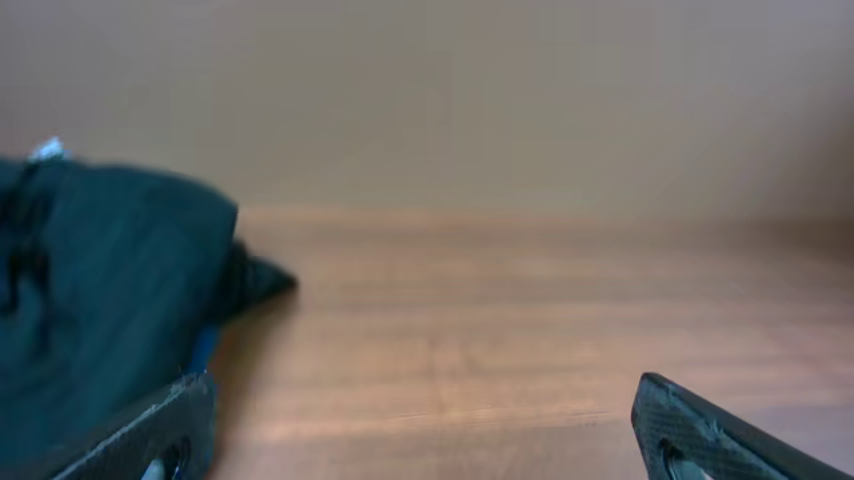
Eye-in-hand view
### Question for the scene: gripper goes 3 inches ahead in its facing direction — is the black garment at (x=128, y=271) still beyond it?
Yes

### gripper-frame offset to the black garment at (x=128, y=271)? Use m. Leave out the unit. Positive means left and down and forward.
0.199, 0.072, 0.176

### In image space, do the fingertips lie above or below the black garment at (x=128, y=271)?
Below

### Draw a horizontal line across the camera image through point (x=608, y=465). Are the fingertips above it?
Yes

